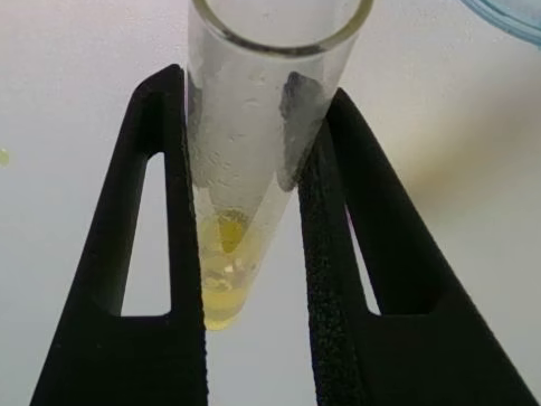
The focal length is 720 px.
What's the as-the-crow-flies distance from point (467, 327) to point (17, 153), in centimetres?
roughly 28.3 centimetres
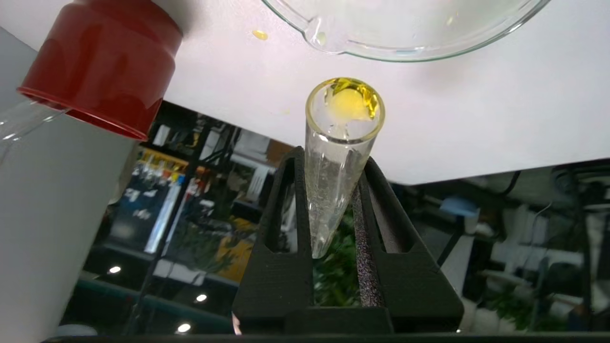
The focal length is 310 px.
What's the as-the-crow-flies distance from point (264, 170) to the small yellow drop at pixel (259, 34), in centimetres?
roughly 273.5 centimetres
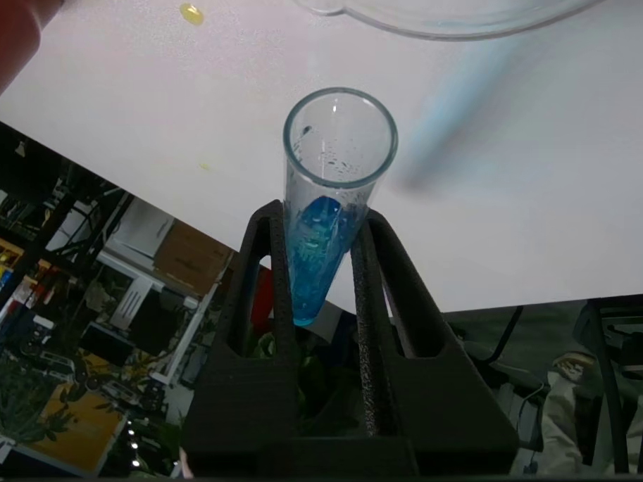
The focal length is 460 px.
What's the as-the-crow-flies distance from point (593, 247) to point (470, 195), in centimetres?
roughly 6.2 centimetres
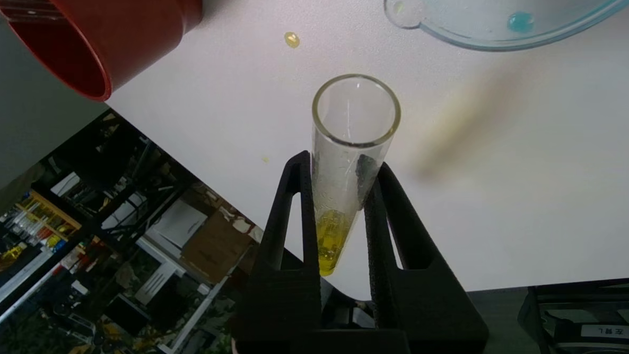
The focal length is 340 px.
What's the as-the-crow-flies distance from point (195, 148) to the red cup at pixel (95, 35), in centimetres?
roughly 23.6 centimetres
